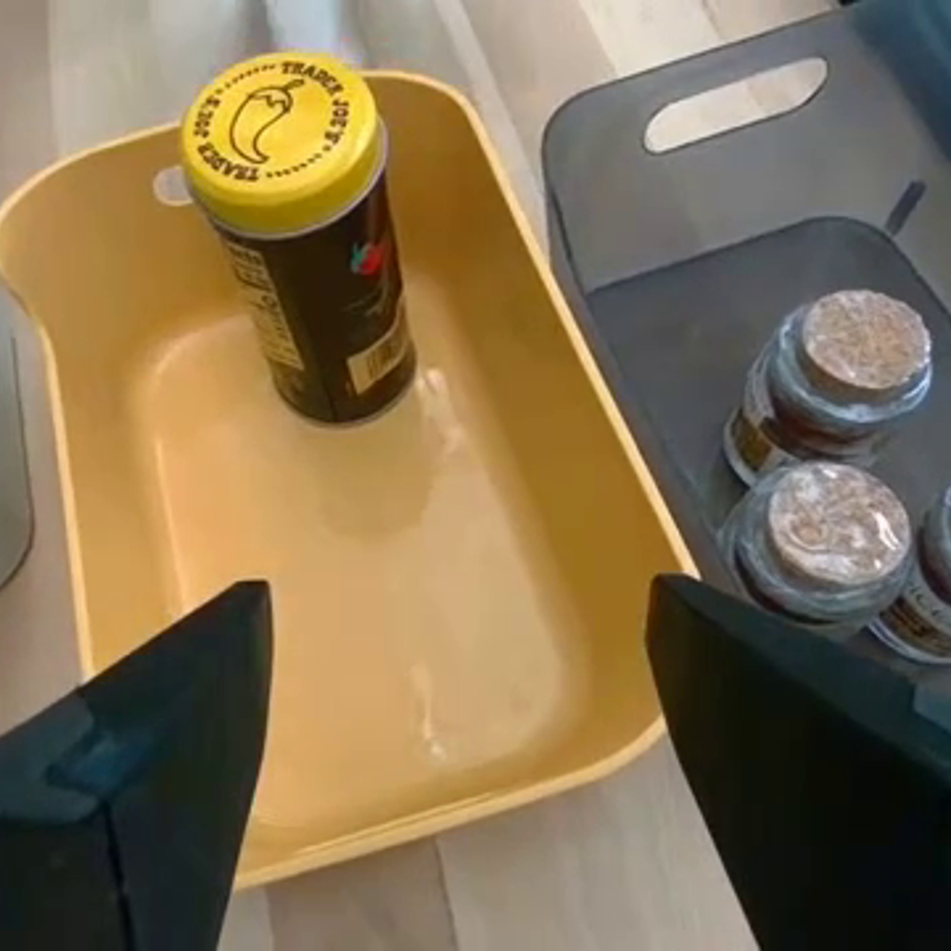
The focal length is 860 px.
End to end, the jar spans about 11.3 centimetres.
As the crow flies, the jar near (x=305, y=239) to the yellow tray near (x=109, y=225) is 9.2 centimetres.
The real-world width of the jar is close to 4.5 centimetres.
From the camera's viewpoint, the closer of the jar and the yellow tray is the jar.
